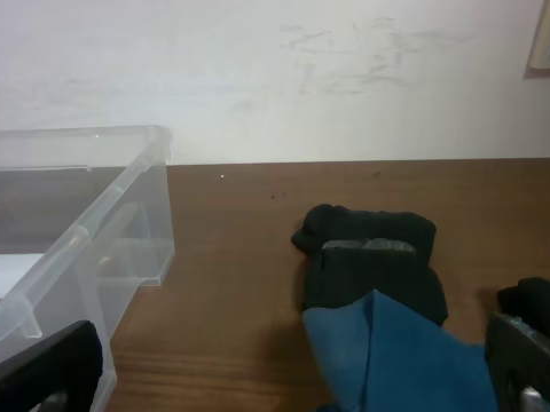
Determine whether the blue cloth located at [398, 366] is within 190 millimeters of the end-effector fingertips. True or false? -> true
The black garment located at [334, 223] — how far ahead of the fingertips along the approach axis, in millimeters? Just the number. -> 287
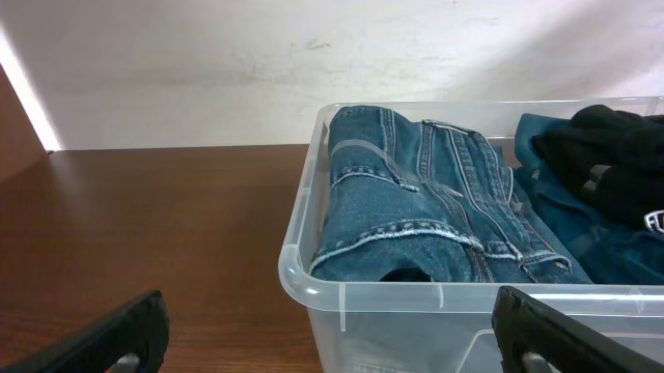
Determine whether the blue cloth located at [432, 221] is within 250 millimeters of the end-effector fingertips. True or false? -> true
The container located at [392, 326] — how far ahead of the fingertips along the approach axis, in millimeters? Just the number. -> 62
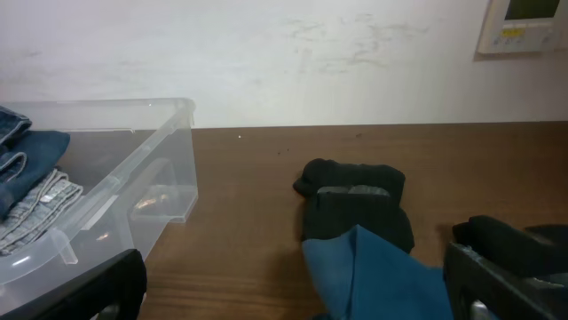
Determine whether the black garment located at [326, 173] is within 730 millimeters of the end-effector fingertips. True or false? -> true
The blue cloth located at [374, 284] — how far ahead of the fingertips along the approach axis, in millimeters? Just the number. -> 74
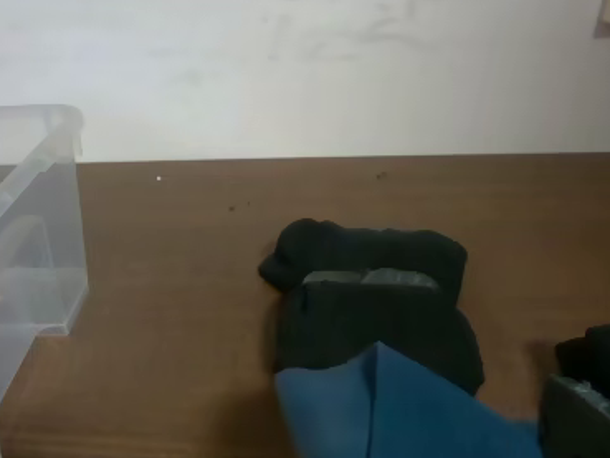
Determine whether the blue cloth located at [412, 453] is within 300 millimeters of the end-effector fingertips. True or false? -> true
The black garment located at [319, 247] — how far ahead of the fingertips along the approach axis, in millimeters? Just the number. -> 287
